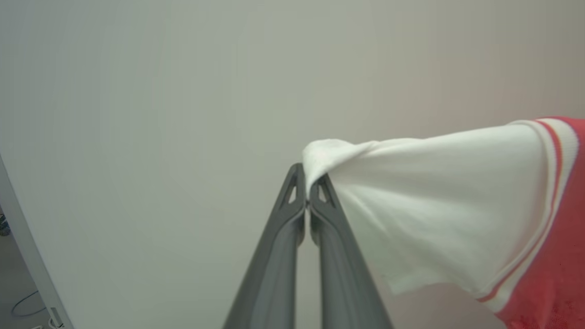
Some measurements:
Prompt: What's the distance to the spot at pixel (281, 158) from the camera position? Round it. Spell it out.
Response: Twenty-seven centimetres.

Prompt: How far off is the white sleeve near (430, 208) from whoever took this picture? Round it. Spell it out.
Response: Eleven centimetres.

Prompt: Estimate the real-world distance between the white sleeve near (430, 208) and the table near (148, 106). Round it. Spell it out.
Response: Thirty-two centimetres.

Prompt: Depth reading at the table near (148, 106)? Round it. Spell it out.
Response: Thirty centimetres.

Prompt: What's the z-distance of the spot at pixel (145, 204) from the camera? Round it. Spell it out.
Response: Thirty-one centimetres.

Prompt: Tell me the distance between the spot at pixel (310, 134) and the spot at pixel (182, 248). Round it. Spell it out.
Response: Twenty-one centimetres.

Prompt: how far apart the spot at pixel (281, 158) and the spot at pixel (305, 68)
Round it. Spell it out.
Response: Nine centimetres.

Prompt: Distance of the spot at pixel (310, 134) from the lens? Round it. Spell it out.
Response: Twenty-six centimetres.

